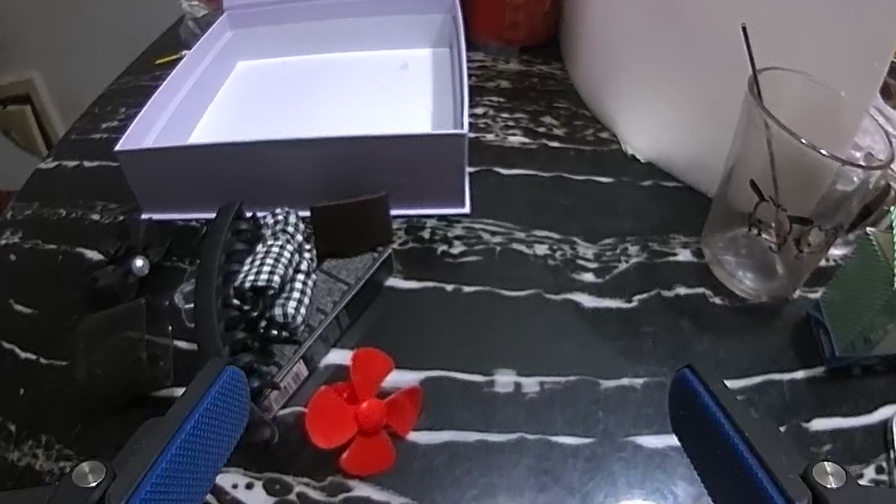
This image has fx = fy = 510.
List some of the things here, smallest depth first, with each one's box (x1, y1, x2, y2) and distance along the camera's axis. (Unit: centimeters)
- red fan blade: [304, 384, 358, 450], 18.1 cm
- red fan blade: [340, 432, 396, 477], 19.2 cm
- red fan blade: [350, 347, 395, 402], 19.5 cm
- red fan blade: [385, 386, 422, 438], 20.6 cm
- white foam sheet: [189, 47, 453, 143], 40.4 cm

